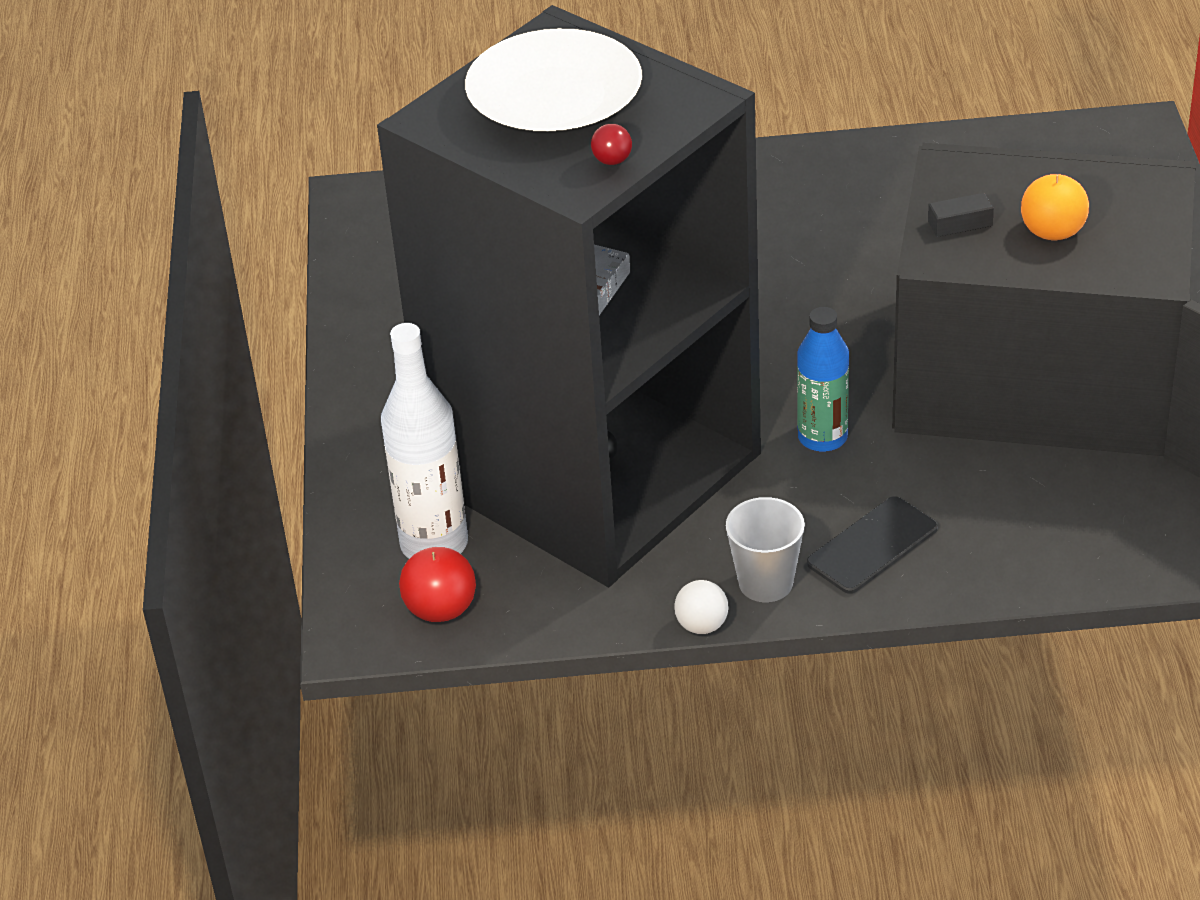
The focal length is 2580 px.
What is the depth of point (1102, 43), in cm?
495.0
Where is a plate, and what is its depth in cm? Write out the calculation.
Location: (553, 79)
Edges: (465, 80), (640, 80)
Size in pixels = 640 − 465 = 175 px
True size ≈ 17.7 cm
Distance = focal length × true size / size in pixels = 2580 × 17.7 / 175 = 260.9 cm
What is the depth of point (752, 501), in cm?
275.1
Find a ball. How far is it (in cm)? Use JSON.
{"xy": [611, 144], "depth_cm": 249.3}
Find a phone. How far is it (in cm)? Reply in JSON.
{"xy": [872, 544], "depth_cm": 280.6}
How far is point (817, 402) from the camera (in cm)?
288.1
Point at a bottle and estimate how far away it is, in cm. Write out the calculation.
Location: (823, 384)
Edges: (797, 378), (848, 378)
Size in pixels = 848 − 797 = 51 px
True size ≈ 5.6 cm
Distance = focal length × true size / size in pixels = 2580 × 5.6 / 51 = 283.3 cm
